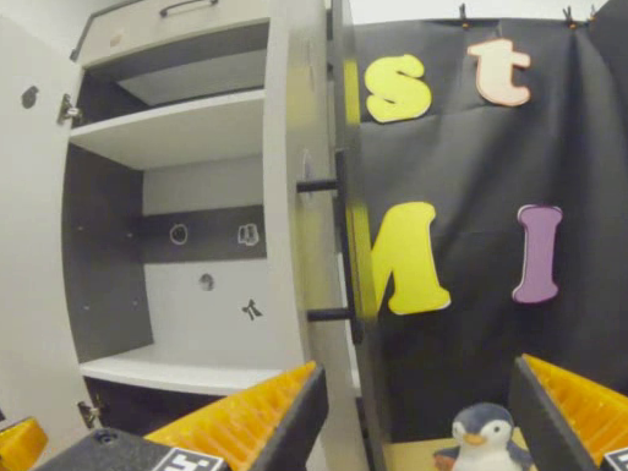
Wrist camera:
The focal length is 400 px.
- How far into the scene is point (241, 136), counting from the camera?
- 68.0 cm
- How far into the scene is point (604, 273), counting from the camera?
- 82.7 cm
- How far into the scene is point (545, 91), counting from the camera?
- 88.9 cm
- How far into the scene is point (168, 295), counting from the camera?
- 79.8 cm
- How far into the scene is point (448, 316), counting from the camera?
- 92.2 cm
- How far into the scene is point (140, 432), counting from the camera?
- 71.5 cm
